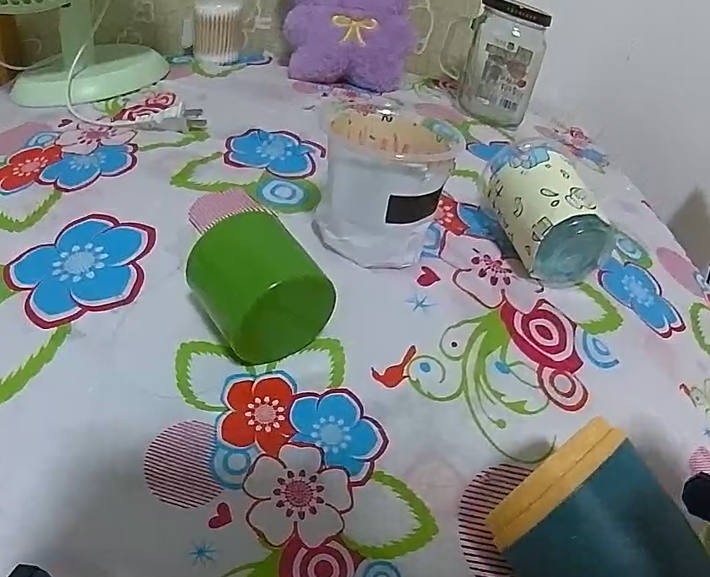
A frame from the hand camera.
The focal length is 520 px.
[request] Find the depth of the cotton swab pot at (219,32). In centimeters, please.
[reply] Approximately 53.6 centimeters.
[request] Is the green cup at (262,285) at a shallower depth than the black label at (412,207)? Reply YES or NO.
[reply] YES.
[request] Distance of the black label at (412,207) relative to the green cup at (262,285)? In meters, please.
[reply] Approximately 0.104 meters.
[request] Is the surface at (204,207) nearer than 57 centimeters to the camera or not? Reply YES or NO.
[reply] YES.
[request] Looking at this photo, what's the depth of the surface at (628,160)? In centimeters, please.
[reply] Approximately 73.4 centimeters.
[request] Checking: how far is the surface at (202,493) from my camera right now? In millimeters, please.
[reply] Approximately 173 millimeters.
